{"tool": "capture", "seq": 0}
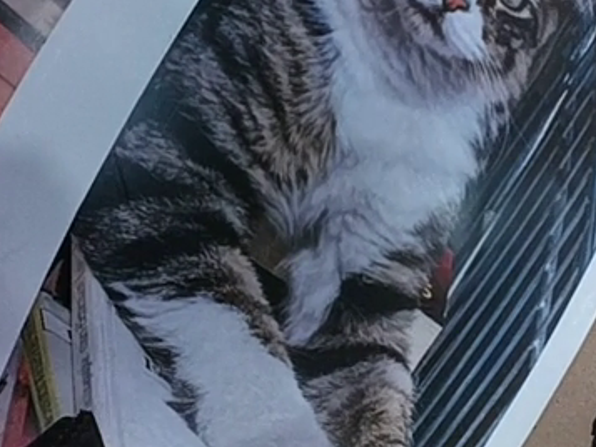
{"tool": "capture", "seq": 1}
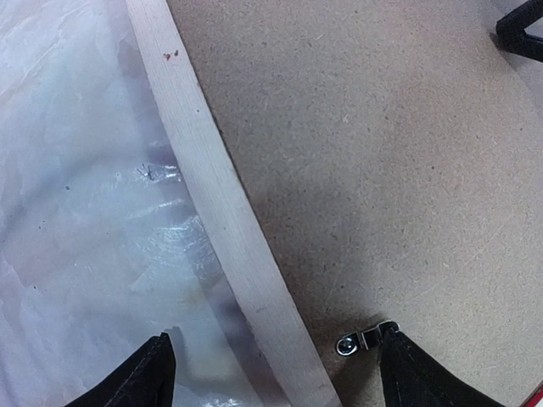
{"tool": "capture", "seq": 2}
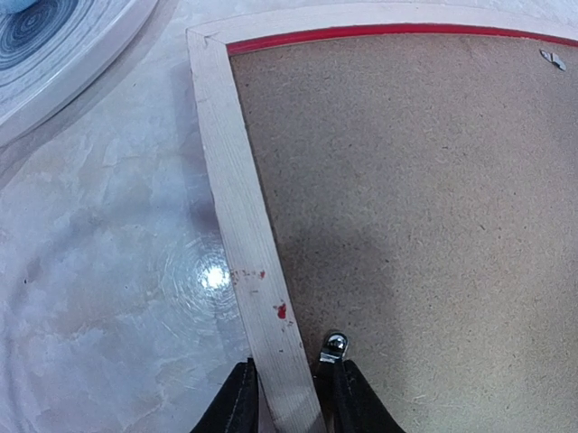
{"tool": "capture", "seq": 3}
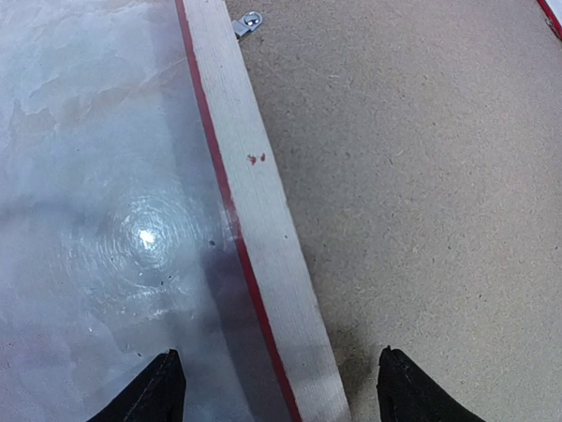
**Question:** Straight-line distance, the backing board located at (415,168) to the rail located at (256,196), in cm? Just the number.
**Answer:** 6.8

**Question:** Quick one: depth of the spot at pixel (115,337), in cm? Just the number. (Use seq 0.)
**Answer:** 13.1

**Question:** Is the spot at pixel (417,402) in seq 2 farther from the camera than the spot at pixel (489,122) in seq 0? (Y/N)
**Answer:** N

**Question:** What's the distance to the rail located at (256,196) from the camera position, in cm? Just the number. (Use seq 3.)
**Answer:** 9.3

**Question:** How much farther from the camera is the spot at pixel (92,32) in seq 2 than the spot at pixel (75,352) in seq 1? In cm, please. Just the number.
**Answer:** 2.6

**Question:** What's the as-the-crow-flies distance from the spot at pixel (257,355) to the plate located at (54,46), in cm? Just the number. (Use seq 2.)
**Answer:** 17.6

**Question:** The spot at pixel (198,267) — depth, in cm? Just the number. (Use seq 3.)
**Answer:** 10.4

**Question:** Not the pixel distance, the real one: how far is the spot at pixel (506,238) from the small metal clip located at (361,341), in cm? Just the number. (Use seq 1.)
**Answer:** 8.4

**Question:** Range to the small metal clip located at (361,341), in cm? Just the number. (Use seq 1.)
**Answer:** 10.0

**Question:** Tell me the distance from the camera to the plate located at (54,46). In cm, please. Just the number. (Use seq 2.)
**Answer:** 11.8

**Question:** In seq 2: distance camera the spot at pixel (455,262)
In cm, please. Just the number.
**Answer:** 10.7

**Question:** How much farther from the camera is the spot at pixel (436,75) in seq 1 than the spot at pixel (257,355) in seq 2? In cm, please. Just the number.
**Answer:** 2.2

